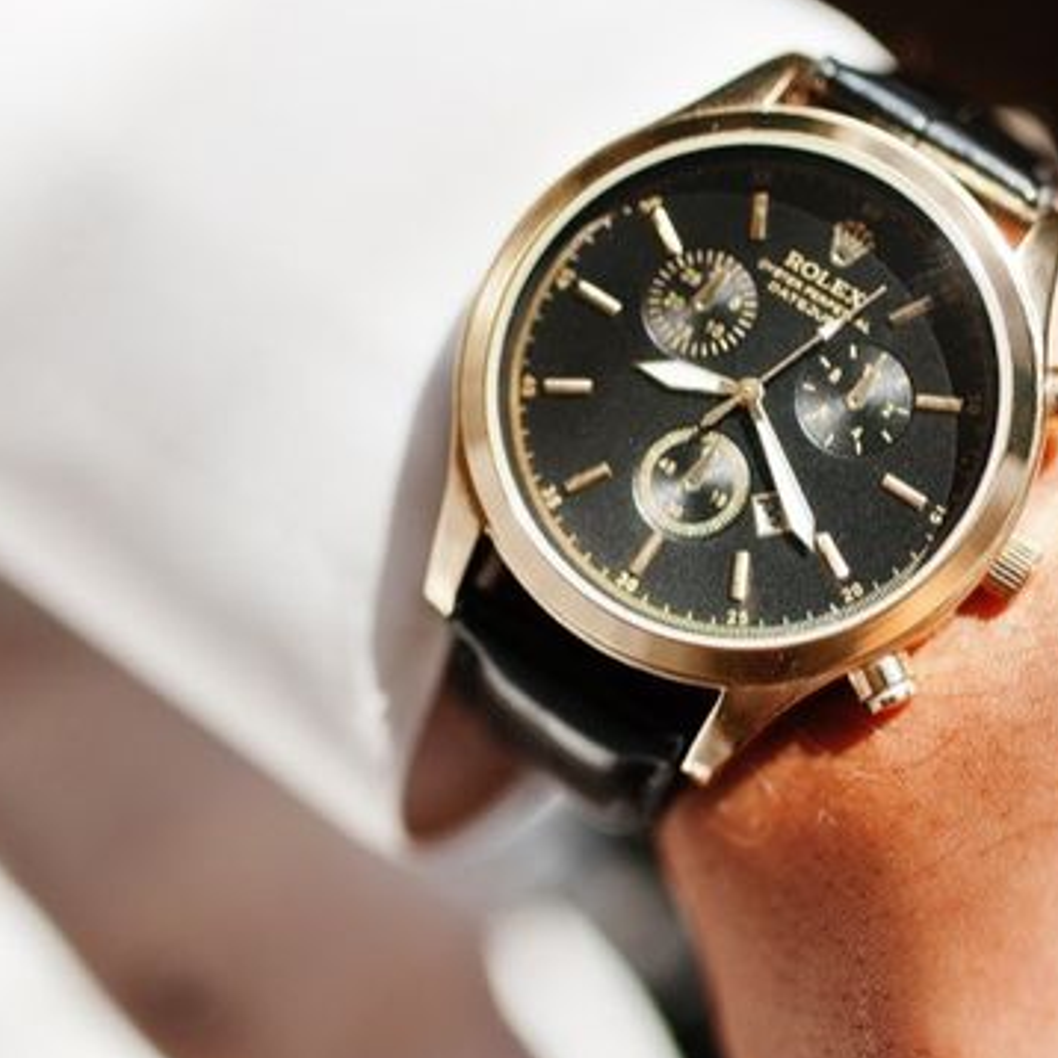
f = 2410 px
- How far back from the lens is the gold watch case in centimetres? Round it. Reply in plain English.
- The gold watch case lies at roughly 16 cm from the camera.
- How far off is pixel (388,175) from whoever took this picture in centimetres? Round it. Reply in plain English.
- Pixel (388,175) sits 16 cm from the camera.
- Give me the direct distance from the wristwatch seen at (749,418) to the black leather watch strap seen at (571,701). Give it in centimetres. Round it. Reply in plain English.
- The vector from the wristwatch seen at (749,418) to the black leather watch strap seen at (571,701) has a length of 2 cm.
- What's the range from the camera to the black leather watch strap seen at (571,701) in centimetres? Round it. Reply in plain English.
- The black leather watch strap seen at (571,701) is at a depth of 17 cm.
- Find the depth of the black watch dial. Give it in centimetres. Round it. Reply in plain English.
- The estimated depth of the black watch dial from the camera is 16 cm.
